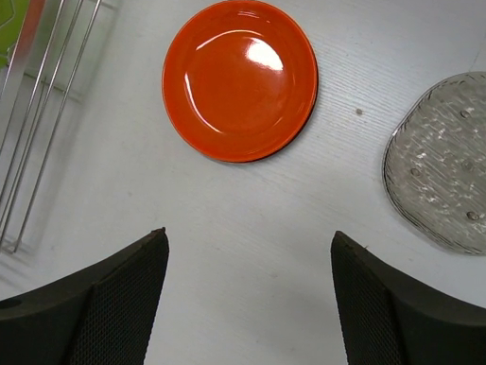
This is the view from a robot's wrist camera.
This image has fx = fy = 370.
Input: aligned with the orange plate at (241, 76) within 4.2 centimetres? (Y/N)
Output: N.
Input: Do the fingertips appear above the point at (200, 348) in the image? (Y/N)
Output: Y.
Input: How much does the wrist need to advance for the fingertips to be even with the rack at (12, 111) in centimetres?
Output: 26.3 centimetres.
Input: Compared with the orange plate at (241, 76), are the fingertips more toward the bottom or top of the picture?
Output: Bottom.
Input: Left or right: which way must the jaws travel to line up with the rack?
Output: Left.
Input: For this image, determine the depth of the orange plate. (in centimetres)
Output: 36.3 centimetres.
